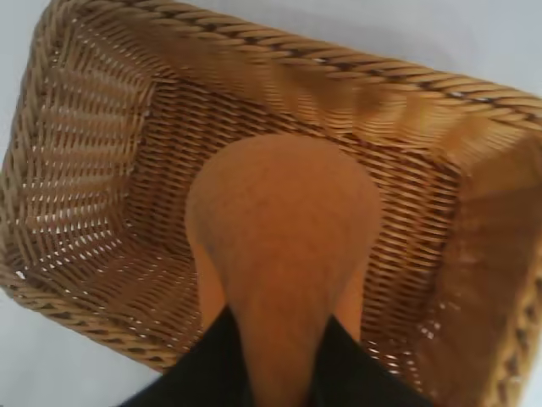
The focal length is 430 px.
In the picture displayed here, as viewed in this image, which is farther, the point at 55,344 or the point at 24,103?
the point at 55,344

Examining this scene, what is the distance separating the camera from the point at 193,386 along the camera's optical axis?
7.0 cm

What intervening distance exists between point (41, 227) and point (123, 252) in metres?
0.06

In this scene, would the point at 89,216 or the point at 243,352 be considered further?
the point at 89,216

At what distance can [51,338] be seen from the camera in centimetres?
37.1

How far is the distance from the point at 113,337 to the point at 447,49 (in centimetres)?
26.9

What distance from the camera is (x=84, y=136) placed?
29.7 cm

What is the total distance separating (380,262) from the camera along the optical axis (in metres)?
0.29

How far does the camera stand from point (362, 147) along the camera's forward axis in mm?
290

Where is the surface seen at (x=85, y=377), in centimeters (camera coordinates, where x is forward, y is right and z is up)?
(36.6, -15.5, -14.6)

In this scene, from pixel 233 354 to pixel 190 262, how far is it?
0.26 metres

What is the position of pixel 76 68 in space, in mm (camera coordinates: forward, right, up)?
(272, -121, 81)

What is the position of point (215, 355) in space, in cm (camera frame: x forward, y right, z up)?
(8.0, -1.0, -2.8)

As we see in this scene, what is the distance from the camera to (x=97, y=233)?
1.074 feet

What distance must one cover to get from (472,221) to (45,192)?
0.888 ft

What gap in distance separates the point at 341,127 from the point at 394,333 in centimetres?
14.1

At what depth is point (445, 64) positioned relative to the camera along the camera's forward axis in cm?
27.6

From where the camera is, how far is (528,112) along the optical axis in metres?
0.21

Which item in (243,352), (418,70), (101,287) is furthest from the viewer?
(101,287)

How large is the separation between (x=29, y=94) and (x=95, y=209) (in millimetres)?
98

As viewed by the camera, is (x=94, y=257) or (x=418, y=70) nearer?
(x=418, y=70)

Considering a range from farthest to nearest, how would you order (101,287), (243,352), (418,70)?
1. (101,287)
2. (418,70)
3. (243,352)

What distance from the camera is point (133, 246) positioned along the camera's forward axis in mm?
338
